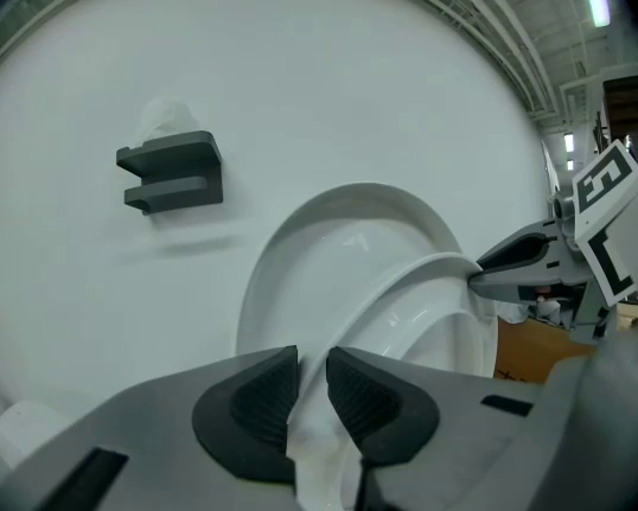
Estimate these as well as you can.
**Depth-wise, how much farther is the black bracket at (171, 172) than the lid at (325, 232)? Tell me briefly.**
5.4 centimeters.

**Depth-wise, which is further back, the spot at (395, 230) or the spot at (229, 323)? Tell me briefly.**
the spot at (229, 323)

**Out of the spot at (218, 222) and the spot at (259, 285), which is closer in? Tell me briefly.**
The spot at (259, 285).

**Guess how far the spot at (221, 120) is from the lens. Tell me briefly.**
Approximately 29.5 centimeters.

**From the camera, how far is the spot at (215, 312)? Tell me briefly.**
Roughly 32.8 centimeters.

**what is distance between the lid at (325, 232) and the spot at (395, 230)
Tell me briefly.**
Estimated: 10.7 centimeters.

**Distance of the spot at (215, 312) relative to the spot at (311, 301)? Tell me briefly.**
Looks like 26.0 centimeters.

